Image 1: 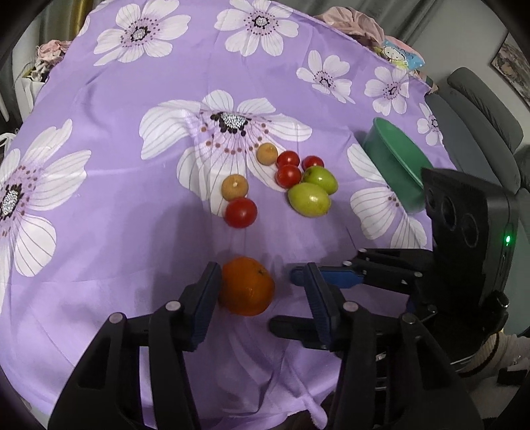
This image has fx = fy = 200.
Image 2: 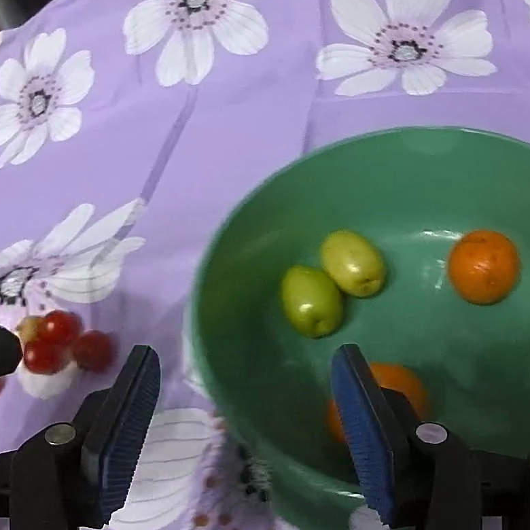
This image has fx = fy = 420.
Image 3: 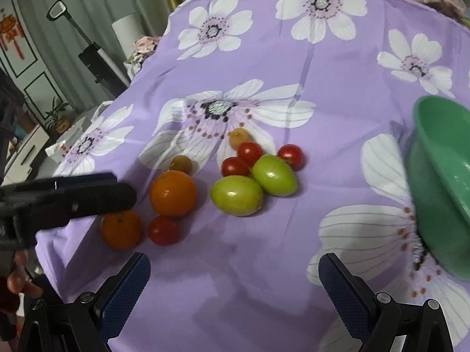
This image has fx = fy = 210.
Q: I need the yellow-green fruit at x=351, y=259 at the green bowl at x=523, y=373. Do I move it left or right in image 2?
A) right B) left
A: A
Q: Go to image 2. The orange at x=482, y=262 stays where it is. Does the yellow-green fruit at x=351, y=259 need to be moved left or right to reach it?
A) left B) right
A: B
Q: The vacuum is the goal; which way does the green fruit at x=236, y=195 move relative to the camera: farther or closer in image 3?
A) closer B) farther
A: B
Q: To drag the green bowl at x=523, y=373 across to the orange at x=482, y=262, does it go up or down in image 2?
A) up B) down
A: A
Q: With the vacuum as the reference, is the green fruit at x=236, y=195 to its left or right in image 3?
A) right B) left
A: A
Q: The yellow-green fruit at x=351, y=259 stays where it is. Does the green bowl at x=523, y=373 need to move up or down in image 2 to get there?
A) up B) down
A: A
